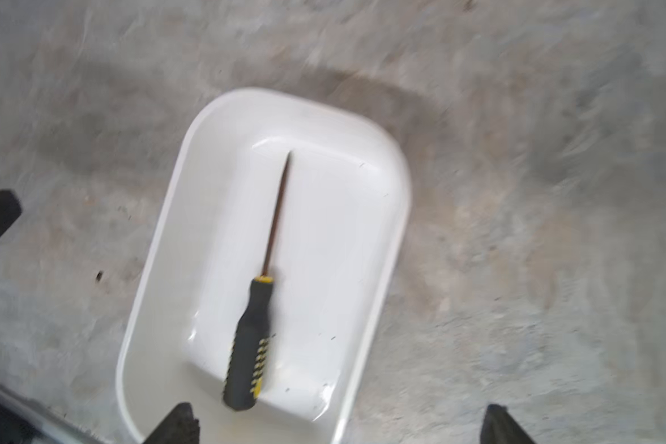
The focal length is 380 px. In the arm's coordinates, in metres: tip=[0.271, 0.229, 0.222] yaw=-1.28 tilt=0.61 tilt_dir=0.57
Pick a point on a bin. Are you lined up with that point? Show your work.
Bin: at (350, 209)
Spot straight below the gripper: (404, 294)
Gap right in the picture ≈ -0.044 m
Gap up in the picture ≈ 0.063 m
Picture right, in the arm's axes = (cos(yaw), sin(yaw)) = (cos(-1.28), sin(-1.28)) = (0.287, -0.958)
Picture up, in the arm's axes = (-sin(yaw), cos(yaw)) = (0.958, 0.287)
Move = gap right × picture right + gap up × picture up = -0.044 × (0.287, -0.958) + 0.063 × (0.958, 0.287) = (0.048, 0.060) m
Target = tip + move = (0.271, 0.229) + (0.048, 0.060) = (0.319, 0.289) m
Length of the move = √(0.048² + 0.060²) = 0.077 m
Lined up (within 0.02 m)? 0.077 ≥ 0.02, so no
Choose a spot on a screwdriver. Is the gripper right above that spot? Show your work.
Screwdriver: at (251, 345)
Spot straight below the gripper: (404, 294)
Gap right in the picture ≈ -0.117 m
Gap up in the picture ≈ -0.037 m
Picture right, in the arm's axes = (cos(yaw), sin(yaw)) = (cos(-1.28), sin(-1.28)) = (0.287, -0.958)
Picture up, in the arm's axes = (-sin(yaw), cos(yaw)) = (0.958, 0.287)
Move = gap right × picture right + gap up × picture up = -0.117 × (0.287, -0.958) + (-0.037) × (0.958, 0.287) = (-0.069, 0.101) m
Target = tip + move = (0.271, 0.229) + (-0.069, 0.101) = (0.202, 0.330) m
Length of the move = √((-0.069)² + 0.101²) = 0.122 m
Lined up (within 0.02 m)? 0.122 ≥ 0.02, so no
